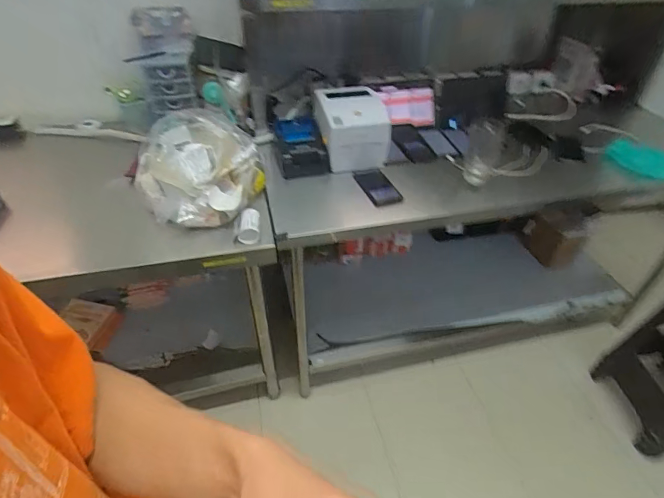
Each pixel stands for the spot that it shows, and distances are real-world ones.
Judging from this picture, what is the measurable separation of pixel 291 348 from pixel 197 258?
23.92 inches

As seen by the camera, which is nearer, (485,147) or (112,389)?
(112,389)

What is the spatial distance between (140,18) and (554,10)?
1.43 meters

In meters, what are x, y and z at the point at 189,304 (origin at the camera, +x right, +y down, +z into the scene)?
(-0.533, 0.207, 1.521)

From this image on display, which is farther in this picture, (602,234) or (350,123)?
(602,234)

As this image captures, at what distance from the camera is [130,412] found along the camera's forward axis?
0.32 m

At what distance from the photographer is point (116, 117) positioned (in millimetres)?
1337

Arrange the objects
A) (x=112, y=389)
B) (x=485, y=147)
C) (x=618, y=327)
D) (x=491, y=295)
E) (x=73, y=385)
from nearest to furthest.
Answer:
(x=73, y=385) < (x=112, y=389) < (x=485, y=147) < (x=618, y=327) < (x=491, y=295)

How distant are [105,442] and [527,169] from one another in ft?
4.12

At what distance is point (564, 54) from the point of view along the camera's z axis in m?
1.59

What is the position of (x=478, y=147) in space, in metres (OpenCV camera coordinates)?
(0.450, -0.309, 1.220)

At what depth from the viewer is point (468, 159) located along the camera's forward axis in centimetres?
122.8

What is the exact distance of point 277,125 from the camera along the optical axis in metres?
1.17

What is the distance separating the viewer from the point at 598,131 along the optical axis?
4.589ft

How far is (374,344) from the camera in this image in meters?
1.49

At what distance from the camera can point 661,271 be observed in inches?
60.34

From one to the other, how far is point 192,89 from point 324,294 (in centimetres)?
84.8

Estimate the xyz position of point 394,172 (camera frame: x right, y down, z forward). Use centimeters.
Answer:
(18.5, -22.5, 118.8)

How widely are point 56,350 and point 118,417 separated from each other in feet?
0.23

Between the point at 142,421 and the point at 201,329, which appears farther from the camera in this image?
the point at 201,329

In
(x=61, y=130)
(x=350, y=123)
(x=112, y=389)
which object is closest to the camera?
(x=112, y=389)

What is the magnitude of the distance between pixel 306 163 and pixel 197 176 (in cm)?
29.2

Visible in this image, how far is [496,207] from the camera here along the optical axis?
109.5cm
